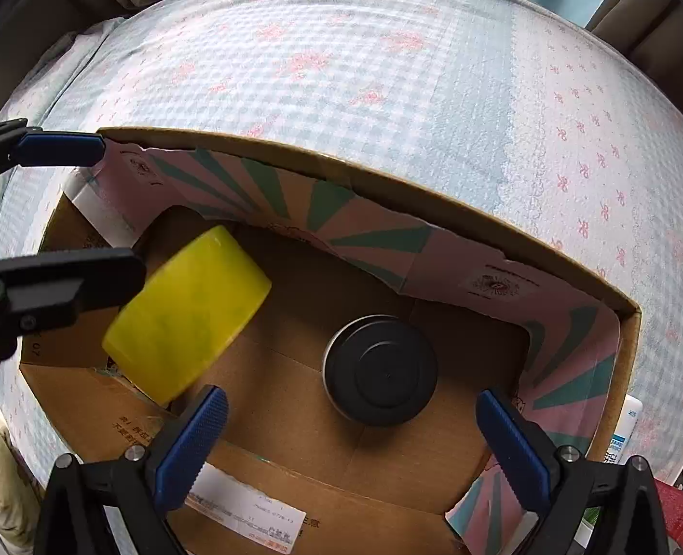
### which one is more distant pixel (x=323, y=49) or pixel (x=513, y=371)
Pixel (x=323, y=49).

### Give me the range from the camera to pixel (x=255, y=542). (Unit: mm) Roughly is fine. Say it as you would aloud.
Eighty-eight millimetres.

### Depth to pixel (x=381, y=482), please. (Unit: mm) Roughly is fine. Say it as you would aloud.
One hundred forty-eight millimetres.

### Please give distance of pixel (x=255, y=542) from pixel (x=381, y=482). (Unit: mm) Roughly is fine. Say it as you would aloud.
Eighty-nine millimetres.

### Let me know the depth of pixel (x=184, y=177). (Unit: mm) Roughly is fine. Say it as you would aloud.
One hundred forty-four millimetres.

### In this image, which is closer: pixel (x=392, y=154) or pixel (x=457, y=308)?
Pixel (x=457, y=308).

